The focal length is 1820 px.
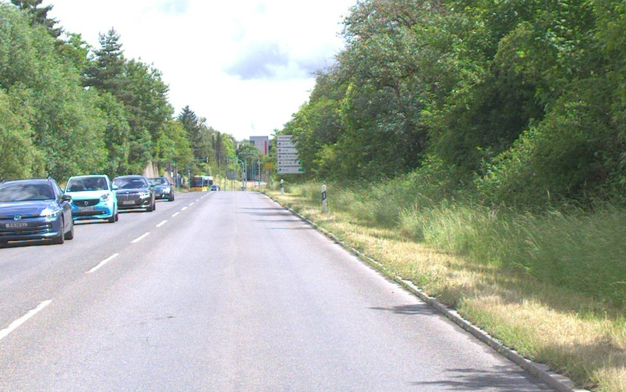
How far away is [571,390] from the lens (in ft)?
40.8

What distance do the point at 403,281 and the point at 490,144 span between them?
78.8 ft

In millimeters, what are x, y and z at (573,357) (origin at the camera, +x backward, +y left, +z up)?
(-13492, -1923, -1184)

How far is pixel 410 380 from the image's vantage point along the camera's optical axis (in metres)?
13.4

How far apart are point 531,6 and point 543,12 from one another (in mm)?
398

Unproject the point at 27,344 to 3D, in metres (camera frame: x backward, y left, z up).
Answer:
(-15.64, 2.46, -1.27)

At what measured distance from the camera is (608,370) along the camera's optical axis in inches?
491

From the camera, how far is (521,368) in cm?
1430

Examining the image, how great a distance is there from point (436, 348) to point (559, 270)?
30.6ft

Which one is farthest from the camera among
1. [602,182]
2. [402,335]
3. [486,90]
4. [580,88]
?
[486,90]

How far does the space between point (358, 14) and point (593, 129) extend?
4155 centimetres

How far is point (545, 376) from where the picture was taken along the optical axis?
1339 centimetres

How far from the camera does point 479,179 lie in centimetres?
5211

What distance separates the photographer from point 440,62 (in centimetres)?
5427

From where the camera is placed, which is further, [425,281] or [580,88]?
[580,88]

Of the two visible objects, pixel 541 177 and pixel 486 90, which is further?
pixel 486 90

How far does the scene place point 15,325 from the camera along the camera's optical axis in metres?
17.5

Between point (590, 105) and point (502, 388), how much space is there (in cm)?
2507

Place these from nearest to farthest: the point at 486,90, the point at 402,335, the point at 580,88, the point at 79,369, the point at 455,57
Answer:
the point at 79,369, the point at 402,335, the point at 580,88, the point at 486,90, the point at 455,57

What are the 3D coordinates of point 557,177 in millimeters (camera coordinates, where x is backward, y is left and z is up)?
(-37370, -4997, 370)

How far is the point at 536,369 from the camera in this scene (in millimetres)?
13962

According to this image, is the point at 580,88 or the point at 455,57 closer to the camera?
the point at 580,88

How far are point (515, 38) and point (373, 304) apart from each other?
2823 cm
